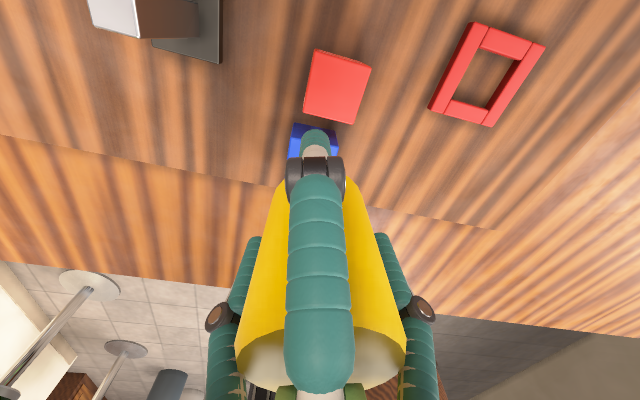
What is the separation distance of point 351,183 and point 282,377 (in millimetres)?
105

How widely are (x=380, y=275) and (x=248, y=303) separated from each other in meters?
0.05

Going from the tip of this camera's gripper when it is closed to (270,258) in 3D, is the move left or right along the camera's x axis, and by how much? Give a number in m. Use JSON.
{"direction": "left", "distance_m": 0.019}

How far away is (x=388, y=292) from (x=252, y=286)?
5.4 centimetres

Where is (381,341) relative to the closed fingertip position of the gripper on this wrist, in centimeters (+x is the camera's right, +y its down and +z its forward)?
(2.1, 3.4, -5.6)

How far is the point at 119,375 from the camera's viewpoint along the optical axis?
2.67 m

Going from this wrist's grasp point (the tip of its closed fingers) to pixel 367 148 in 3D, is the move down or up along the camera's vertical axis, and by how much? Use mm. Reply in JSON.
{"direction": "up", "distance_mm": 77}

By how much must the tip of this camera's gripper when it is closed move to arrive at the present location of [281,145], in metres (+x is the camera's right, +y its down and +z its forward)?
(-0.046, -0.079, 0.152)

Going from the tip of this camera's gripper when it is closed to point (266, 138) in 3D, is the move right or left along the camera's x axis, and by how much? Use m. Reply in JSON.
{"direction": "left", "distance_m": 0.063}

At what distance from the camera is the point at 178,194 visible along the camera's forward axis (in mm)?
343

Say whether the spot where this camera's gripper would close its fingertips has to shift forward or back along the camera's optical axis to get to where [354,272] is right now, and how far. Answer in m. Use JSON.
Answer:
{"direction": "back", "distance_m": 0.047}

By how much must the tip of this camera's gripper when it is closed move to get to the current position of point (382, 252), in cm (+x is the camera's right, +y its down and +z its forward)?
(3.7, 1.8, 0.2)

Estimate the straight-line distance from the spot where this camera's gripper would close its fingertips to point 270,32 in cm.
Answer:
19.7

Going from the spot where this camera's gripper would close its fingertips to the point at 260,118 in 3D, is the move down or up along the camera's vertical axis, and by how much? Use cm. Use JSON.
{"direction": "up", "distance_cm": 10.5}

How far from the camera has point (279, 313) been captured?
73 millimetres

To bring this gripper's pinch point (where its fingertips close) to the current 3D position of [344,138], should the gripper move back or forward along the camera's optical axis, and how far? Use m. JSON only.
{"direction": "forward", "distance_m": 0.149}

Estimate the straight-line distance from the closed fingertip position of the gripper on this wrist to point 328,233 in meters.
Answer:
0.08

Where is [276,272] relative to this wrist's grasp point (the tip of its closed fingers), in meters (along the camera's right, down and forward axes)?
(-0.015, 0.015, -0.045)

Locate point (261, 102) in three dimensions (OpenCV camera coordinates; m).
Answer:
(-0.064, -0.107, 0.255)

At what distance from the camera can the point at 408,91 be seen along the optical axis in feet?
0.83
